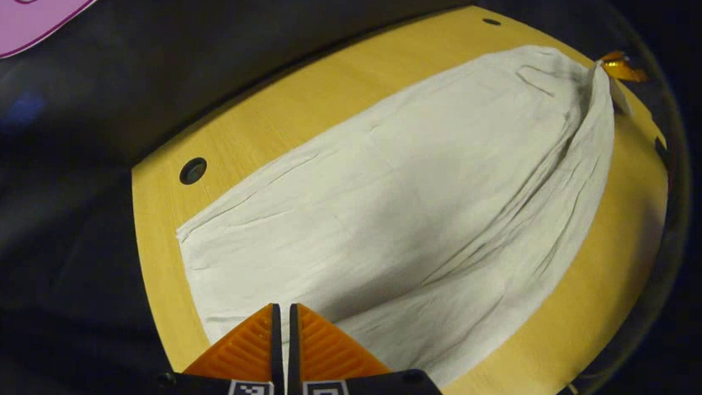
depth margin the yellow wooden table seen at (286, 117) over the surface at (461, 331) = 21.3cm
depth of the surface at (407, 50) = 47.0cm
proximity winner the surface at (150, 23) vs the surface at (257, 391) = the surface at (257, 391)
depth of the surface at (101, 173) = 33.6cm
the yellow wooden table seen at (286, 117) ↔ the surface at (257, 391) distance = 41.8cm
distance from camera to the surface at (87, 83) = 20.4cm
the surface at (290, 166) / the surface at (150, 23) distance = 31.2cm
